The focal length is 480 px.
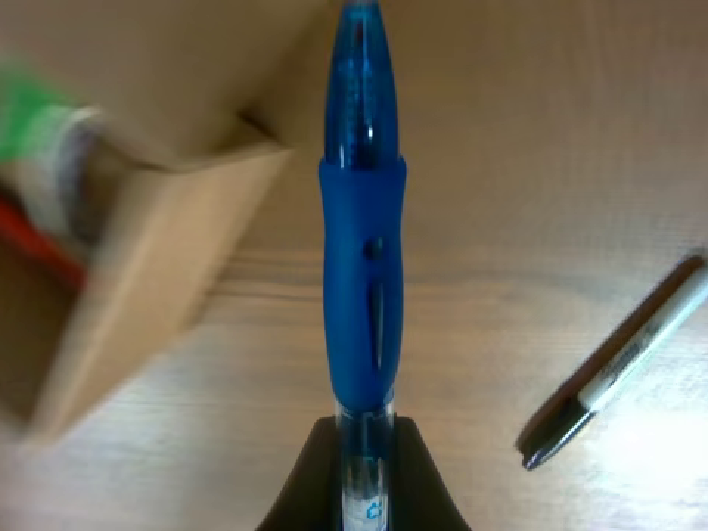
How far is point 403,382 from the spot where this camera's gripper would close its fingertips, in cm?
17.8

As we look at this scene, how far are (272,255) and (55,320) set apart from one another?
0.115m

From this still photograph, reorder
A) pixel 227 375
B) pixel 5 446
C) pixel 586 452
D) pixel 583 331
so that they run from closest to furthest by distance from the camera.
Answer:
pixel 583 331, pixel 586 452, pixel 227 375, pixel 5 446

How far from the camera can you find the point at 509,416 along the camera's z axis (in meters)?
0.261

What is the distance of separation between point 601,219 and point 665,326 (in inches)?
2.34

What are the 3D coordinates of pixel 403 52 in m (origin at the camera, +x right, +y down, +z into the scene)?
(0.023, -0.097, 0.215)

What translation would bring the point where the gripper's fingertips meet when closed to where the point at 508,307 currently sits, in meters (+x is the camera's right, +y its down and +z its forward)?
(0.076, -0.013, 0.147)

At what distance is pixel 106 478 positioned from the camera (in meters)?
0.346

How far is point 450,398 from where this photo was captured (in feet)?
0.871

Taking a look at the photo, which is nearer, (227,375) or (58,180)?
(58,180)

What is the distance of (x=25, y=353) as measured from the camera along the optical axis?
0.223m

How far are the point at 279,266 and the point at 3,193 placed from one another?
0.530 feet

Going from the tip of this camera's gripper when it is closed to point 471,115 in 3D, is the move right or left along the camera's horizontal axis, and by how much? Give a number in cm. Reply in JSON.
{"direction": "right", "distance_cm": 5.1}

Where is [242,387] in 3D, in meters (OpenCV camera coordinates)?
(-0.068, 0.074, 0.294)

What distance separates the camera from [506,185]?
223 mm

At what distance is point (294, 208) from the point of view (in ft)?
0.821

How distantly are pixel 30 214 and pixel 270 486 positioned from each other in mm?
219

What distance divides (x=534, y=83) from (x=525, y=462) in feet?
0.644

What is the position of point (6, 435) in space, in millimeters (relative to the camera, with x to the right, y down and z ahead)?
(-254, 125, 354)

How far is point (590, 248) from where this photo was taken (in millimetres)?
224

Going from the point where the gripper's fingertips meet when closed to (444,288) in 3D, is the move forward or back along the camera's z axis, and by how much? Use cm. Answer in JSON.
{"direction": "forward", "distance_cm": 15.1}

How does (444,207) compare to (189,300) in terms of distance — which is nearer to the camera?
(444,207)

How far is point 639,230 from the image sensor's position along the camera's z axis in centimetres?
21.7

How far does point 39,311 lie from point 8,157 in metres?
0.085

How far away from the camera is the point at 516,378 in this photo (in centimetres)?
25.3

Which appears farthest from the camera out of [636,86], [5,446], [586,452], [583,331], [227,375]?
[5,446]
